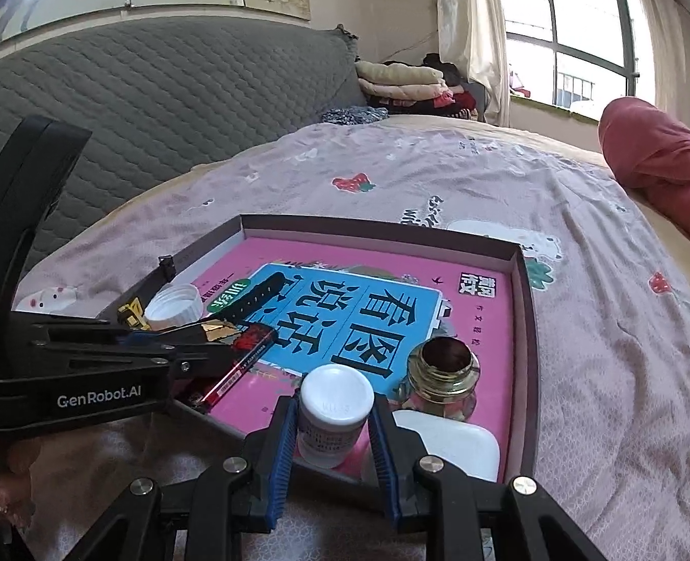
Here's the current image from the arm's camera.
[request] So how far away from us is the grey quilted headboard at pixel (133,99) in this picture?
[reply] 57.1 centimeters
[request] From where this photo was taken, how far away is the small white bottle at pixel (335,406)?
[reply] 10.2 centimeters
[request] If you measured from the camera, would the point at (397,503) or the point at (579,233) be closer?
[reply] The point at (397,503)
